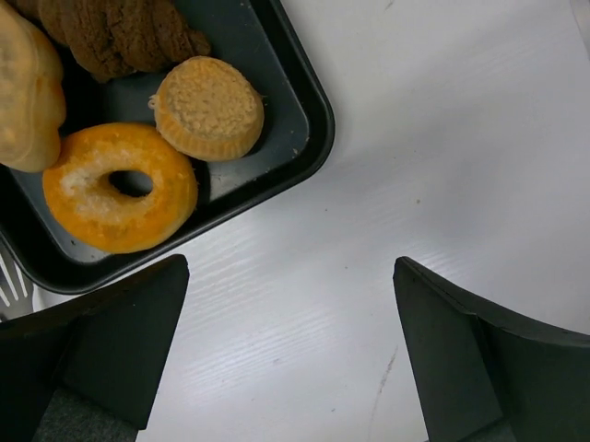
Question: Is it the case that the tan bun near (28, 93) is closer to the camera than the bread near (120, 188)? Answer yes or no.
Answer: Yes.

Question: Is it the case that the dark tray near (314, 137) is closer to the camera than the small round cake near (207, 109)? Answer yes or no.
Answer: No.

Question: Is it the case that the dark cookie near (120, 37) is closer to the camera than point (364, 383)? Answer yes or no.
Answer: Yes.

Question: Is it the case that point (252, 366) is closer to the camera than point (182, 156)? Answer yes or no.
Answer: No.

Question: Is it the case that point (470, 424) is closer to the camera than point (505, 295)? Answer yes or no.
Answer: Yes.

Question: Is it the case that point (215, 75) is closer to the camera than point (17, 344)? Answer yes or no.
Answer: No.

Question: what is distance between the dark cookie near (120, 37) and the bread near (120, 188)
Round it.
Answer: 10 cm.

